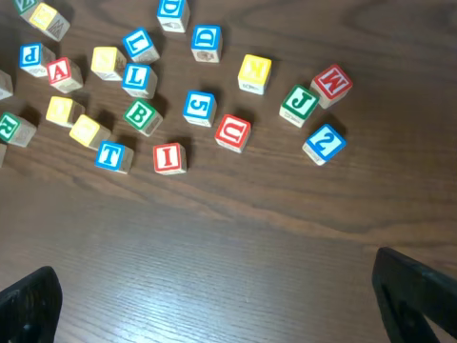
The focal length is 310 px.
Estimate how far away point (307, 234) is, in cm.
33.3
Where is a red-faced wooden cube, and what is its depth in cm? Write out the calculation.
Position in the image: (66, 79)
Endpoints: (58, 59), (70, 91)
Apparent size = sqrt((70 - 58)**2 + (91 - 59)**2) = 34 px
Real size ~ 4.0 cm
Depth = focal length * real size / apparent size = 310 * 4.0 / 34 = 36.5 cm
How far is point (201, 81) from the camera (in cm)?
37.6
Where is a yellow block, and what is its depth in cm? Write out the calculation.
Position in the image: (256, 67)
Endpoints: (241, 66), (268, 73)
Apparent size = sqrt((268 - 241)**2 + (73 - 66)**2) = 28 px
Real size ~ 3.0 cm
Depth = focal length * real size / apparent size = 310 * 3.0 / 28 = 33.2 cm
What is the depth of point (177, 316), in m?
0.343
